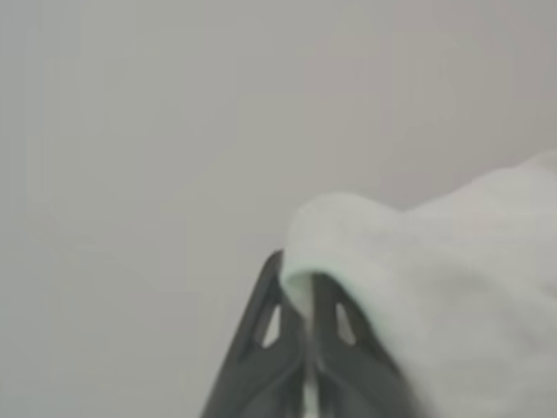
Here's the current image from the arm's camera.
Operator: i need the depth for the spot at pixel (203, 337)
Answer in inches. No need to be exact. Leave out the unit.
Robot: 15
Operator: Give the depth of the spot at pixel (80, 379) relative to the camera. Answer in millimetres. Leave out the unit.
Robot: 389
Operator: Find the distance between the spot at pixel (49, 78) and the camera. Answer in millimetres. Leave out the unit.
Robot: 362
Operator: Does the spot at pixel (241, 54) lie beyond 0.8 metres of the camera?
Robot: No.
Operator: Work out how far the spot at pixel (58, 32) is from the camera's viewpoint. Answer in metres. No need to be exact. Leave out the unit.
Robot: 0.36
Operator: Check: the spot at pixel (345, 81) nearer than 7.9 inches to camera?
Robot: No.
